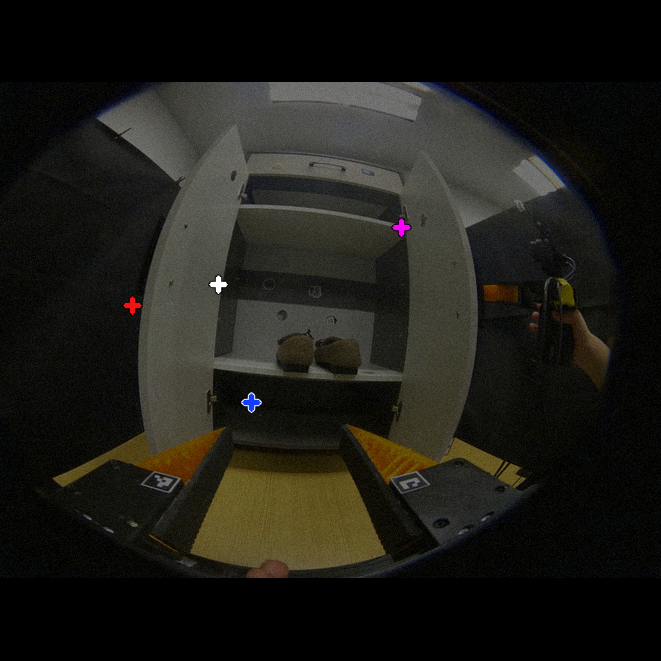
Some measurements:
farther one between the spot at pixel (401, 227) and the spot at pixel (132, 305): spot at pixel (132, 305)
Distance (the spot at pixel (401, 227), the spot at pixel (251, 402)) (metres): 0.79
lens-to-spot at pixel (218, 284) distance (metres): 0.45
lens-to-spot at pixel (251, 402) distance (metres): 0.67
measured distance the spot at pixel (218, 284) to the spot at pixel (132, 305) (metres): 0.72
